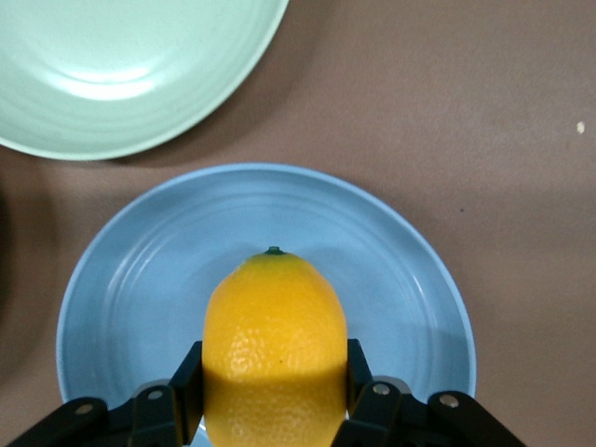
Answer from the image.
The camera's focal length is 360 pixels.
The spot at (331, 416) or the spot at (480, 206), which one's closer? Answer in JSON.
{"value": "spot at (331, 416)"}
the depth at the lemon at (275, 348), in meters? Answer in JSON.
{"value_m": 0.123}
